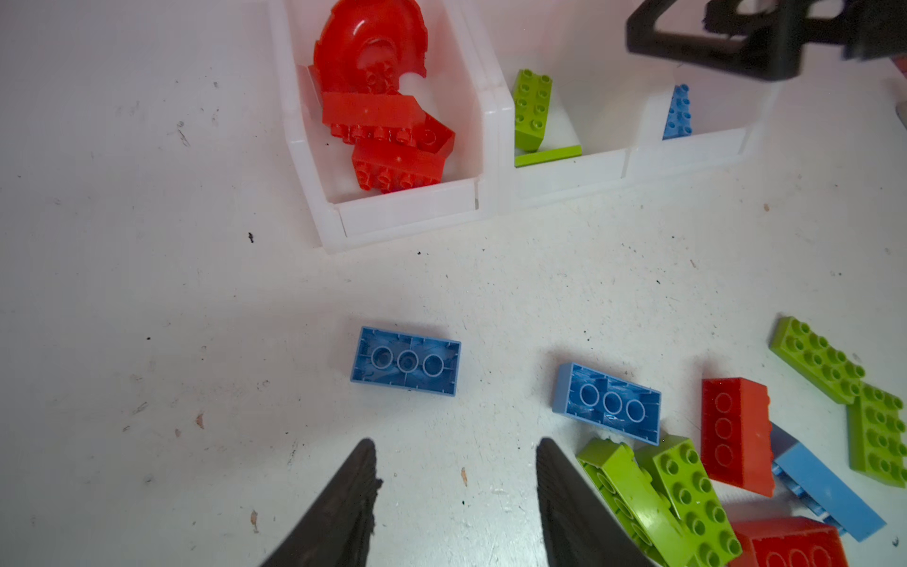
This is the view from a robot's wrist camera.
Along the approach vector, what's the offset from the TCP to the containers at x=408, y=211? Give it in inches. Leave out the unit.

5.7

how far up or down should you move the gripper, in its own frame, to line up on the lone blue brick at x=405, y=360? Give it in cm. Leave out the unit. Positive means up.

-4.6

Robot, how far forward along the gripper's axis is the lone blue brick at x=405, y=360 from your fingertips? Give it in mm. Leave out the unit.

97

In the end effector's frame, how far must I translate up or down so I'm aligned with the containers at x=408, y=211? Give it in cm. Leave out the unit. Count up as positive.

3.0

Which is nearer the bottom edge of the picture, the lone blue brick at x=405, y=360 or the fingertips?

the fingertips

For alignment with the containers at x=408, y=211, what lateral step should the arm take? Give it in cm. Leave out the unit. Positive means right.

-2.9

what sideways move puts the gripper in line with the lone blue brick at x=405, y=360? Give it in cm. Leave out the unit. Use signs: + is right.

-3.1

